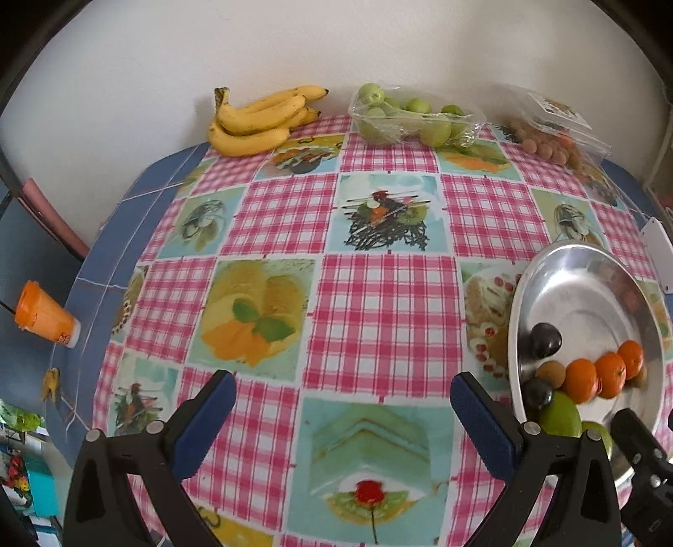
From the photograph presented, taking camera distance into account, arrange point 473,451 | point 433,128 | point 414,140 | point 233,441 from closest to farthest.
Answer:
1. point 473,451
2. point 233,441
3. point 433,128
4. point 414,140

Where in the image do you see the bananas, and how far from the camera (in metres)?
(261, 120), 0.320 metres

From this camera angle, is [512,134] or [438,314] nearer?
[438,314]

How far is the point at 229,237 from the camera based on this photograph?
27.7 centimetres

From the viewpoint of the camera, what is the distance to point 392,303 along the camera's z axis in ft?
0.683

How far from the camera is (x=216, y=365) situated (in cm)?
20.6

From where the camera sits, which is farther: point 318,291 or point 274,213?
point 274,213

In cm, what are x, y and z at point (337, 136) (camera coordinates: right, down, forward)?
(-0.6, -24.9, 34.9)

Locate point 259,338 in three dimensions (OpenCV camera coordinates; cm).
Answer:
(-7.0, 3.6, 21.2)

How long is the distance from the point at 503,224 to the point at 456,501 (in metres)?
0.260

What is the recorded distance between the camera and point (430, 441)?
6.06 inches

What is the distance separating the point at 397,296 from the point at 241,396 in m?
0.153

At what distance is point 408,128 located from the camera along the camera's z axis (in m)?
0.272

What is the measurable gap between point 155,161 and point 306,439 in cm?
73.6

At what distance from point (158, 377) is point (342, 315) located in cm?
20.1

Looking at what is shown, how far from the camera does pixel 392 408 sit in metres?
0.170

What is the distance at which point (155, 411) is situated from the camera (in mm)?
190

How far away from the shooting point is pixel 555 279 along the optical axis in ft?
0.597
